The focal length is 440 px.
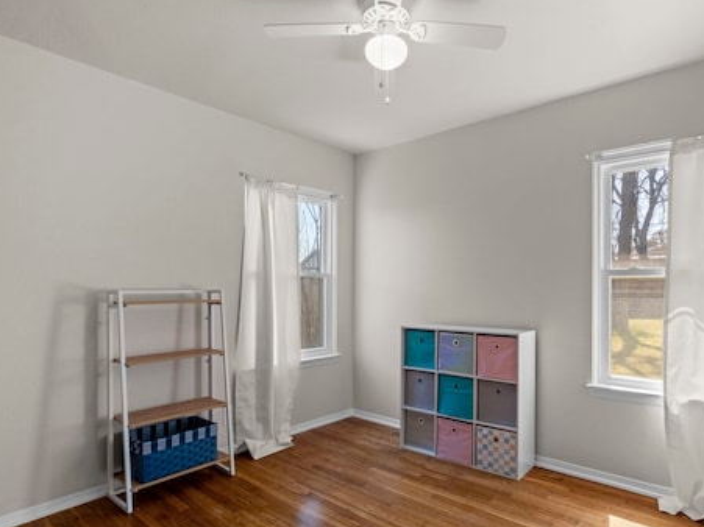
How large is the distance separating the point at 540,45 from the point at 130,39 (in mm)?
2216

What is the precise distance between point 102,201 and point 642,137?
338 cm

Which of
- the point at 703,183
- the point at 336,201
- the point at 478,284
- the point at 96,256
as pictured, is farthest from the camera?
the point at 336,201

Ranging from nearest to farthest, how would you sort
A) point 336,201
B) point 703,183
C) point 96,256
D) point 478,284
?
point 703,183 → point 96,256 → point 478,284 → point 336,201

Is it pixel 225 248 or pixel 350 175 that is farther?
pixel 350 175

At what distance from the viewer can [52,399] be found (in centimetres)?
265

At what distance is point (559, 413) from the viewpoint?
2950 mm

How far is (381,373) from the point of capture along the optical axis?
163 inches

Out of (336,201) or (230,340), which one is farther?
(336,201)

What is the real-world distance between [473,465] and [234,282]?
2242mm

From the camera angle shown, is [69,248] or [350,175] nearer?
[69,248]

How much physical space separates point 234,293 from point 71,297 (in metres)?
1.07

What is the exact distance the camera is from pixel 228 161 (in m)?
3.50

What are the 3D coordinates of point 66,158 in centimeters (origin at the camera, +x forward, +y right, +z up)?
(275, -165, 61)

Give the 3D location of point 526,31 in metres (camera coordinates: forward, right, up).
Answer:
(2.26, 0.91, 1.20)

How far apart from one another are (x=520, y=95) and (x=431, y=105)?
0.62m

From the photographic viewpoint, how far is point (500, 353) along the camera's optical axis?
2.99 m

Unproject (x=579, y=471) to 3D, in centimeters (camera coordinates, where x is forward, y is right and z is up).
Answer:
(283, 156, -142)

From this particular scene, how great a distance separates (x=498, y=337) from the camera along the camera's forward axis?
2.99m

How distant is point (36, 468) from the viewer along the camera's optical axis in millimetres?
2591

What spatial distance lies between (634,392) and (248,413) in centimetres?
272

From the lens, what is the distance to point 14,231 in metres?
2.57

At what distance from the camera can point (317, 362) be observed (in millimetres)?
4062
